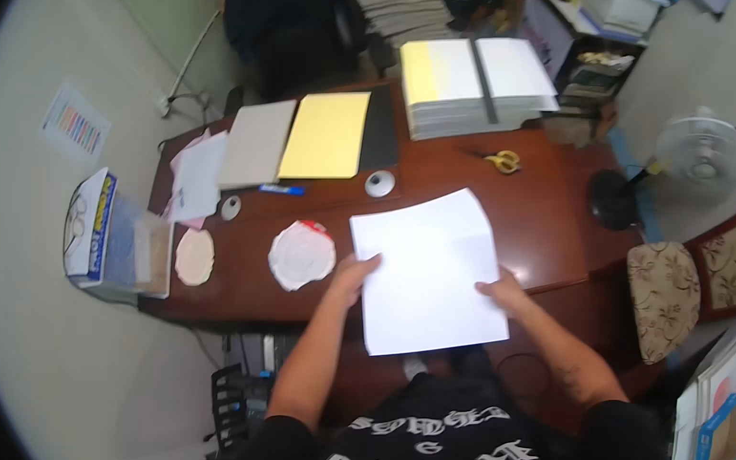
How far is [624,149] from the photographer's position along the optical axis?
43.60 inches

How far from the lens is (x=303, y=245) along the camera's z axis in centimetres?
68.5

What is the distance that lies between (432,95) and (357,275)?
0.405 metres

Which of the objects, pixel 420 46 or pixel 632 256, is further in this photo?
pixel 632 256

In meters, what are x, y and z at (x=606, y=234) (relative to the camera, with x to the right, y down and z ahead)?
(1.262, 0.043, 1.179)

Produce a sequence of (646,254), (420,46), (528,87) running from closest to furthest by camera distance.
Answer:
(528,87) → (420,46) → (646,254)

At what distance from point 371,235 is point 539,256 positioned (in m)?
0.391

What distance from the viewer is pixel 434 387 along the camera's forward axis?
50.7cm

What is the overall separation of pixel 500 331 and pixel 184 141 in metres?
1.174

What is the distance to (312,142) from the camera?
777mm

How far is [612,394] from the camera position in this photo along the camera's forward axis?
0.246 m

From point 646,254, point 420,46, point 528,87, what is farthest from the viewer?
point 646,254

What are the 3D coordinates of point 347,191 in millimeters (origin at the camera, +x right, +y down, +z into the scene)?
(-53, -96, 732)

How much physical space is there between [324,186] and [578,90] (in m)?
1.505

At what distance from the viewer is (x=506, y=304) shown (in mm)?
474

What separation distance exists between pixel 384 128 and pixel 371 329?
50.8 cm

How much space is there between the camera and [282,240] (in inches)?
27.89

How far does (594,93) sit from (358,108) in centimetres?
140.2

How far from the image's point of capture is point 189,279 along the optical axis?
735mm

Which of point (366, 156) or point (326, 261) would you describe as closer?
point (326, 261)

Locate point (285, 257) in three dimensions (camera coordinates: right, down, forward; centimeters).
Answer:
(-20.2, 6.9, 69.2)

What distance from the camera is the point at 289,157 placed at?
2.551 feet

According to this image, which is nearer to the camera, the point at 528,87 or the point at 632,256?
the point at 528,87
